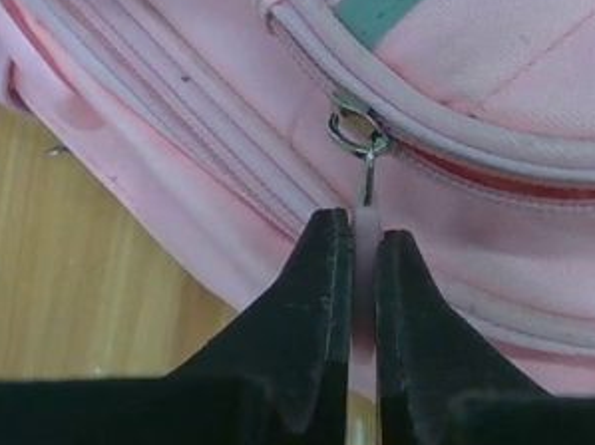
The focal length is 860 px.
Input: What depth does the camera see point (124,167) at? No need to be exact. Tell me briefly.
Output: Roughly 8 inches from the viewpoint.
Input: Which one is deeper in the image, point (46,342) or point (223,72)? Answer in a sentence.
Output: Point (46,342) is further away.
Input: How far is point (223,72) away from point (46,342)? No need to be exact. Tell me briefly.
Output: Somewhere around 5 inches.
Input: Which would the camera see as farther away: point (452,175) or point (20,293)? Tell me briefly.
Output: Point (20,293).
